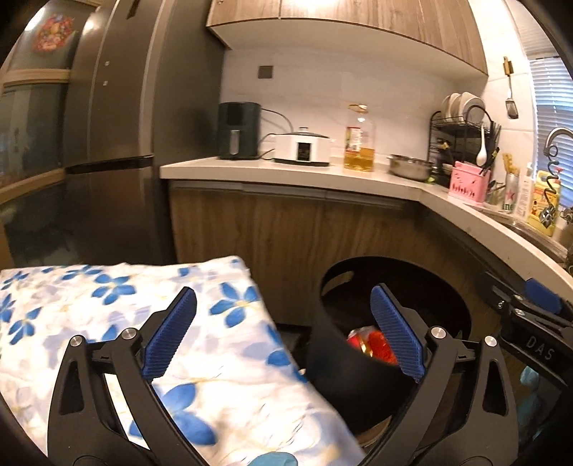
Which has more distance from the camera: the surface at (158, 60) or the surface at (193, 266)?

surface at (158, 60)

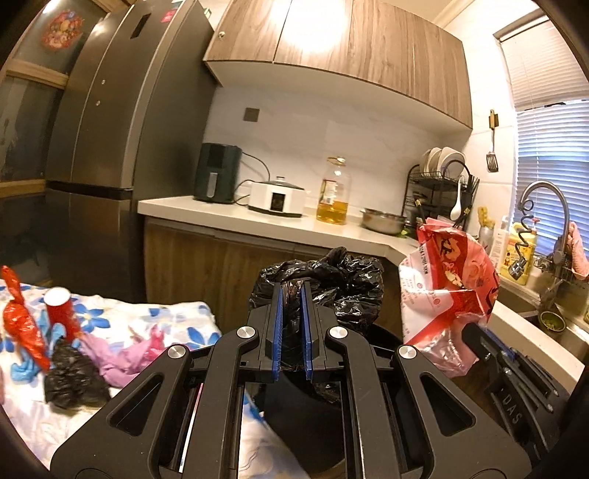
Which has more distance from the camera: the surface at (464, 160) or the surface at (225, 127)?

surface at (225, 127)

